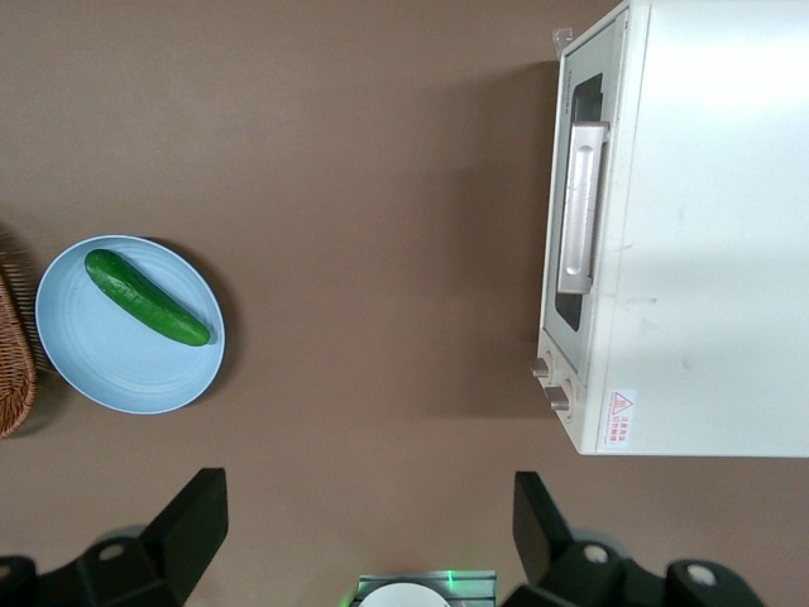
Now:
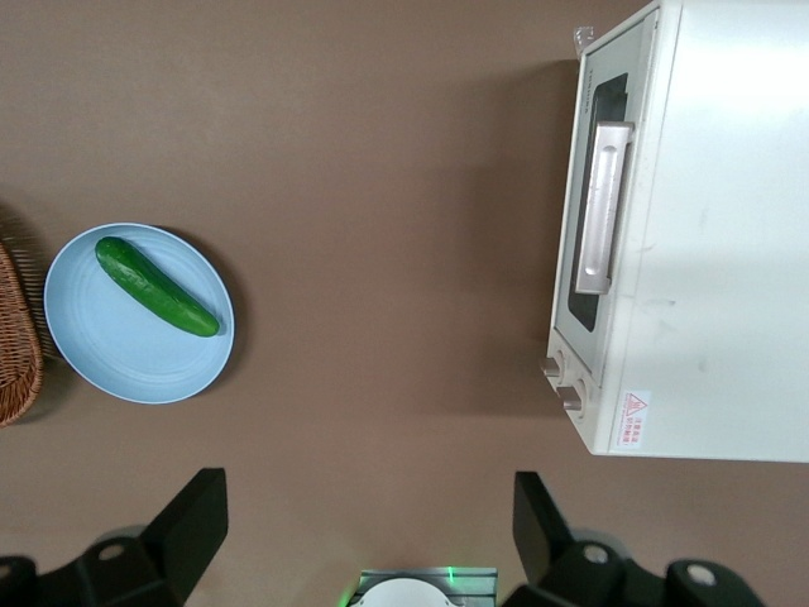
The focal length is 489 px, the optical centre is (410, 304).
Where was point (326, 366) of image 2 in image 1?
[318, 372]
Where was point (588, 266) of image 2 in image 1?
[569, 266]
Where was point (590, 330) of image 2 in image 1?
[576, 330]
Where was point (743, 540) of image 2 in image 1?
[743, 537]
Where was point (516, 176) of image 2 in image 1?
[500, 178]
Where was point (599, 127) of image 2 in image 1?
[574, 127]
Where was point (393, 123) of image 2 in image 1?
[377, 129]
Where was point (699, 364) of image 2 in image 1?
[683, 361]
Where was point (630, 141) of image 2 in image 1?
[605, 140]
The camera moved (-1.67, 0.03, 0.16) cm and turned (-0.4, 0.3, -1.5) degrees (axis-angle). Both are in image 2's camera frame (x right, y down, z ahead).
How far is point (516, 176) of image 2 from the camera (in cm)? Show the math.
Match in image 1: (500, 178)
Lens distortion: small
Without the rotation = (500, 178) rotated by (0.4, -0.3, 1.5) degrees = (501, 177)
Shift in x = 501 − 516 = -15 px
Pixels from centre = 501 − 410 = 91 px
Depth = (focal length × move right − pixels from centre × move ahead) ÷ shift = (489 × (-1.67) − 91 × 0.16) ÷ (-15) = (-816.63 − 14.56) ÷ (-15) = -831.19 ÷ (-15) = 55.4 cm
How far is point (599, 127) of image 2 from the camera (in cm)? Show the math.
Match in image 1: (574, 127)
Lens distortion: small
Without the rotation = (574, 127) rotated by (0.4, -0.3, 1.5) degrees = (576, 128)
Shift in x = 576 − 599 = -23 px
Pixels from centre = 576 − 410 = 166 px
Depth = (focal length × move right − pixels from centre × move ahead) ÷ shift = (489 × (-1.67) − 166 × 0.16) ÷ (-23) = (-816.63 − 26.56) ÷ (-23) = -843.19 ÷ (-23) = 36.7 cm
